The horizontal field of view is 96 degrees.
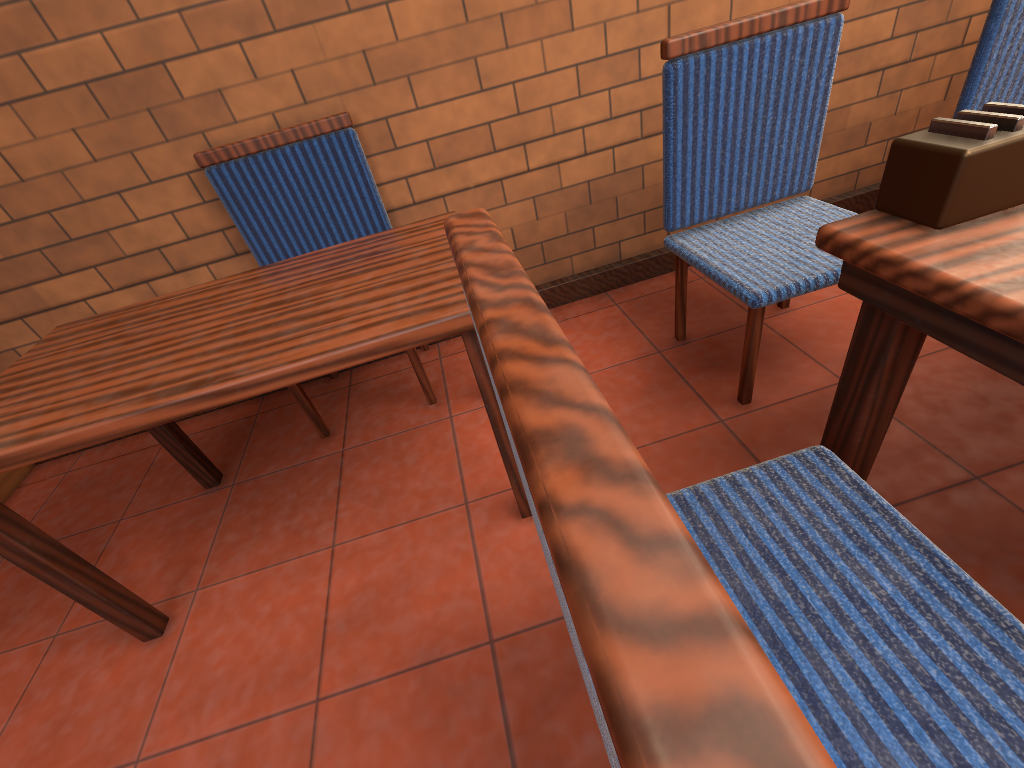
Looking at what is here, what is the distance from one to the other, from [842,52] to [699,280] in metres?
1.101

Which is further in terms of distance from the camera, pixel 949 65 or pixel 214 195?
pixel 949 65

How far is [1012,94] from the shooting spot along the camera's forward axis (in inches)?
64.72

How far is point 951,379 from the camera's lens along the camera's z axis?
1495mm

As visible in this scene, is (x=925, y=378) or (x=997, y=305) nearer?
(x=997, y=305)

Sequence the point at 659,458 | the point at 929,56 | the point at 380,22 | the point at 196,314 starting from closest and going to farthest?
the point at 196,314 → the point at 659,458 → the point at 380,22 → the point at 929,56

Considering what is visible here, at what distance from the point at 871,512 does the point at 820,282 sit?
793 mm

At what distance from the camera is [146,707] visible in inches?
47.99

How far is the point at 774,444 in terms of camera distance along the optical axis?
4.739 feet

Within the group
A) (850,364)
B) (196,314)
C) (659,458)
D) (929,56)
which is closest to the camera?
(850,364)

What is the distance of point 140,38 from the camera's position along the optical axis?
1509 mm

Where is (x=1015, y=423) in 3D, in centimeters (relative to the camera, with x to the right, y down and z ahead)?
(144.9, 11.4, 132.7)

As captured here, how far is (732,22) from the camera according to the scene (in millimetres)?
1326

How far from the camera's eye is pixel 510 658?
3.691 feet

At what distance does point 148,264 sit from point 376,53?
1.248 metres

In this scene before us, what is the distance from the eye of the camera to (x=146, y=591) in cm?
151.4

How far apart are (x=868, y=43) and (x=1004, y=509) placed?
2025 millimetres

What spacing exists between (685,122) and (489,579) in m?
1.510

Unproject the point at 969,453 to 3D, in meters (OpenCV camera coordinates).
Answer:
(1.276, 0.194, 1.286)

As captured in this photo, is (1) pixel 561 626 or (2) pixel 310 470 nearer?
(1) pixel 561 626

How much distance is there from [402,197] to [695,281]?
1.439 metres

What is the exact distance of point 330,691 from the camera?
1153 mm

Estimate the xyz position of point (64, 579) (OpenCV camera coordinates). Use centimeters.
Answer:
(-112.2, 49.0, 115.7)
